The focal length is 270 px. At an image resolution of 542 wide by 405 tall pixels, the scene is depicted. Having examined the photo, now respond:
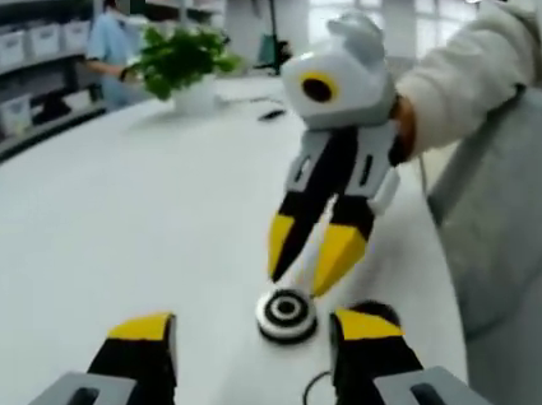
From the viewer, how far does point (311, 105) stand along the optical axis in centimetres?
19.1

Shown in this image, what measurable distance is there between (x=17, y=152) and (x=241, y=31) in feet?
13.58

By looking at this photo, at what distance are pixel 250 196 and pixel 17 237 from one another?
14.18 inches

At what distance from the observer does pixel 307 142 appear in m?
0.23

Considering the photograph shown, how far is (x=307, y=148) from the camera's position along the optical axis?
22.4 centimetres

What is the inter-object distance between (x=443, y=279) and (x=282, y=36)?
204.99 inches

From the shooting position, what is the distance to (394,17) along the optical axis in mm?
3653

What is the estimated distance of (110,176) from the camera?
435mm

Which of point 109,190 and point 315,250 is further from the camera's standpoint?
point 109,190

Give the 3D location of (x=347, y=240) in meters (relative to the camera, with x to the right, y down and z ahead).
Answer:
(0.047, 0.023, 0.162)

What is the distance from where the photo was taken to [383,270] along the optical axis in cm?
22.9

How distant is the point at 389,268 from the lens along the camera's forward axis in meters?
0.23

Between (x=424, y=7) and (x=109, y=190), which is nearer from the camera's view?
(x=109, y=190)

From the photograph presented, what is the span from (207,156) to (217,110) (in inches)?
17.12

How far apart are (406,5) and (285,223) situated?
5.42 m

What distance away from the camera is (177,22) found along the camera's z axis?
9.876 feet

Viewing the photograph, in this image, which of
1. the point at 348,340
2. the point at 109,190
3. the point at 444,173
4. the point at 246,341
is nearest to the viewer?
the point at 348,340

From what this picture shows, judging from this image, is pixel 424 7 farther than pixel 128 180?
Yes

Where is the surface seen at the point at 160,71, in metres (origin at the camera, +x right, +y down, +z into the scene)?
(-0.333, -0.398, 0.706)

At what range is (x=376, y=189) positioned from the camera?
0.17 meters

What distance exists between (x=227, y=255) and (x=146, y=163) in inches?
12.66

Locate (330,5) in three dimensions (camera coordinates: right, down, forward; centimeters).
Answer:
(118.8, -356.2, 391.6)

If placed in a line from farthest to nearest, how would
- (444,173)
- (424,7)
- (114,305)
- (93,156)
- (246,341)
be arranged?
1. (424,7)
2. (93,156)
3. (444,173)
4. (114,305)
5. (246,341)
